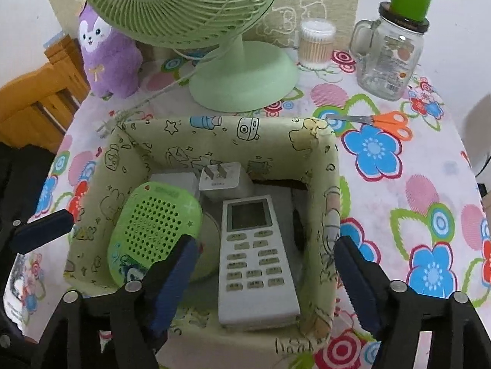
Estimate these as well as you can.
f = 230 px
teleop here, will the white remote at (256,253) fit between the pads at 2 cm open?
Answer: No
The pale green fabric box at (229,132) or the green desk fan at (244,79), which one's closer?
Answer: It's the pale green fabric box.
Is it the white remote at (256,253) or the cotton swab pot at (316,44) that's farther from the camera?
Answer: The cotton swab pot lies farther out.
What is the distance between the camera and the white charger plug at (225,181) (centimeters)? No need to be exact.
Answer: Estimated at 20 cm.
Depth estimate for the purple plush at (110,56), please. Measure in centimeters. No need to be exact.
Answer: I'd estimate 29 cm.
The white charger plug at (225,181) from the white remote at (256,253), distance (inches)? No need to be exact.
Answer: It comes to 3 in.
